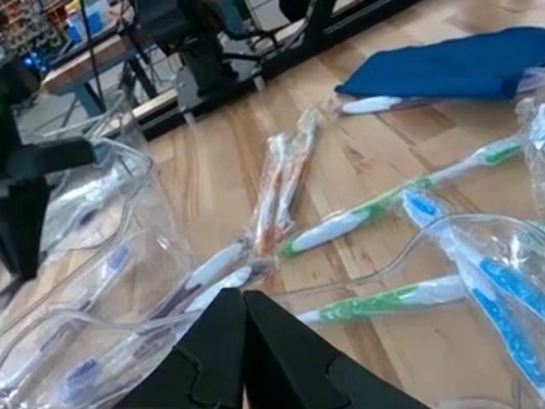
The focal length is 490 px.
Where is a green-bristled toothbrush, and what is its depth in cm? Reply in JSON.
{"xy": [494, 153], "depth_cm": 34.9}
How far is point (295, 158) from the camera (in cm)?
47.7
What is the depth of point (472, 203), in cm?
33.1
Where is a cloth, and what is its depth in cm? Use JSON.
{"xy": [472, 66], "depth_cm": 45.5}
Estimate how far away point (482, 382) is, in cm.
23.8
